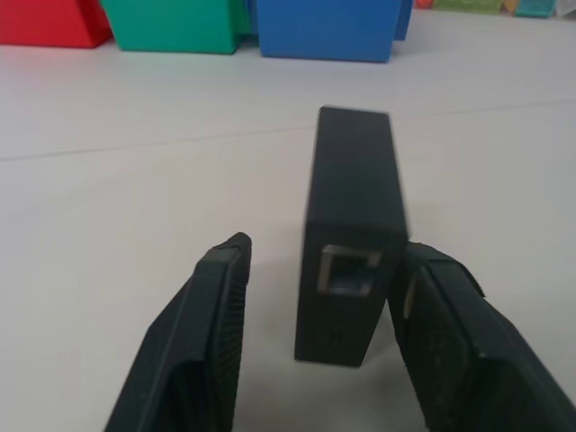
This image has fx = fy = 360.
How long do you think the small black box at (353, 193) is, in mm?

Maybe 76 millimetres.

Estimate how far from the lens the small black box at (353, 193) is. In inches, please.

3.1 inches from the camera.

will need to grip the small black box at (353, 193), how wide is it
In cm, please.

The small black box at (353, 193): about 2.1 centimetres.

